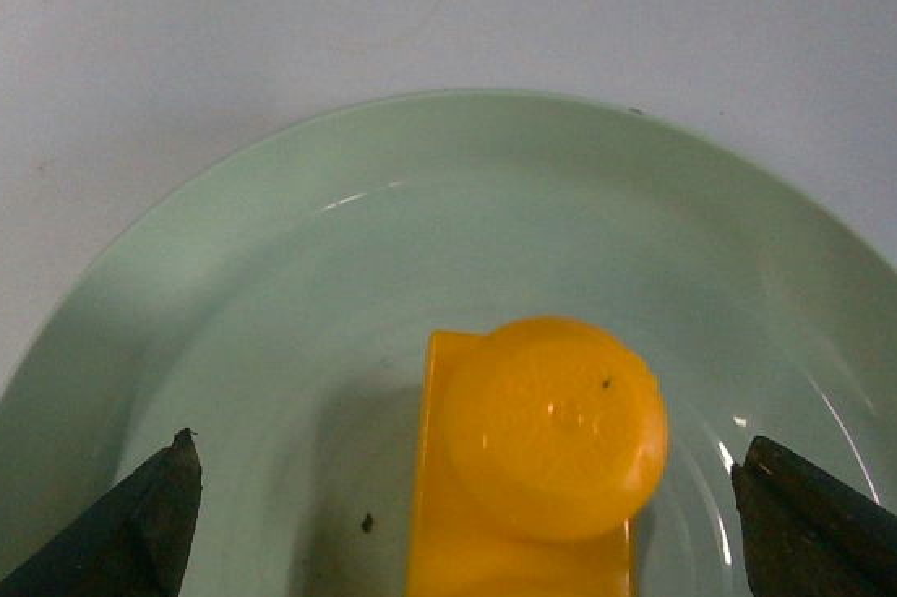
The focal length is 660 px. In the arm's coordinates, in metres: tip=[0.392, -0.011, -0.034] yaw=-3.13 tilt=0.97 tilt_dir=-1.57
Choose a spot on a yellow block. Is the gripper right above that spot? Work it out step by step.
Yellow block: pixel (531, 523)
Going straight down, the gripper lands at: (463, 472)
Gap right in the image ≈ 0.006 m
Gap up in the image ≈ -0.010 m
Image right, in the arm's axes = (cos(yaw), sin(yaw)) = (cos(-3.13), sin(-3.13)) = (-1.000, -0.012)
Image up, in the arm's axes = (-sin(yaw), cos(yaw)) = (0.012, -1.000)
Move = gap right * image right + gap up * image up = 0.006 * (-1.000, -0.012) + (-0.010) * (0.012, -1.000) = (-0.006, 0.010) m
Goal = tip + move = (0.392, -0.011) + (-0.006, 0.010) = (0.386, -0.001) m
Distance to move = sqrt((-0.006)^2 + 0.010^2) = 0.012 m
Lined up (within 0.02 m)? 0.012 < 0.02, so yes
